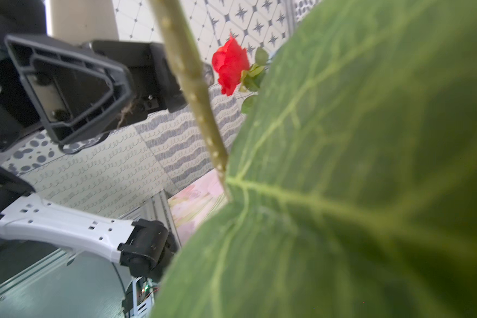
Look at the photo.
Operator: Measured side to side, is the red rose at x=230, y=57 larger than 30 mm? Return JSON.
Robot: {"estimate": true}
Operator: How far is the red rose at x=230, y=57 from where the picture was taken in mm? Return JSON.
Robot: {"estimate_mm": 289}
